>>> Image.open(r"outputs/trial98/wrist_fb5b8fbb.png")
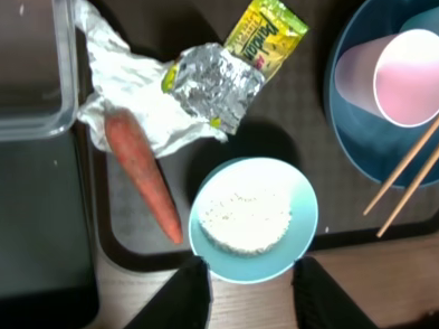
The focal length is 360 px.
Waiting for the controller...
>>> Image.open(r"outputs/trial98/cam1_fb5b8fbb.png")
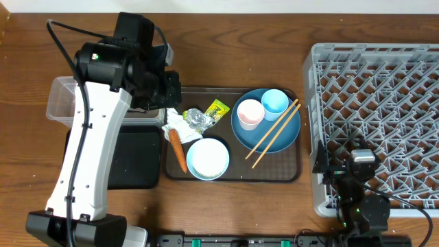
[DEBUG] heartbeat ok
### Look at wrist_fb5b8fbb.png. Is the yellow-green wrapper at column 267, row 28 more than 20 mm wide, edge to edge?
Yes

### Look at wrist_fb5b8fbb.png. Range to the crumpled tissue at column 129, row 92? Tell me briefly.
Somewhere near 300 mm.

